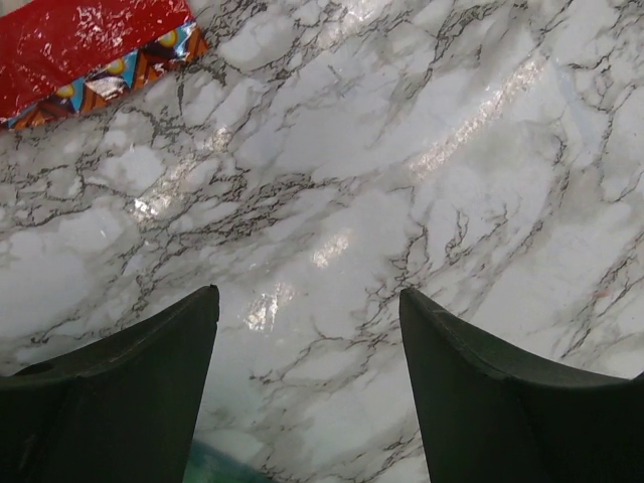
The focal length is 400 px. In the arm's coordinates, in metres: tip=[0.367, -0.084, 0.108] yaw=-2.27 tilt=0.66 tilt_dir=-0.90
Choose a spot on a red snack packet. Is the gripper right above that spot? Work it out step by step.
Red snack packet: at (72, 54)
Going straight down, the gripper lands at: (291, 244)
Gap right in the picture ≈ -0.099 m
Gap up in the picture ≈ 0.096 m
Picture right, in the arm's axes = (cos(yaw), sin(yaw)) = (cos(-2.27), sin(-2.27)) = (-0.644, -0.765)
Picture up, in the arm's axes = (-sin(yaw), cos(yaw)) = (0.765, -0.644)
Move = gap right × picture right + gap up × picture up = -0.099 × (-0.644, -0.765) + 0.096 × (0.765, -0.644) = (0.137, 0.014) m
Goal = tip + move = (0.367, -0.084) + (0.137, 0.014) = (0.504, -0.070) m
Length of the move = √(0.137² + 0.014²) = 0.138 m
Lined up (within 0.02 m)? 0.138 ≥ 0.02, so no
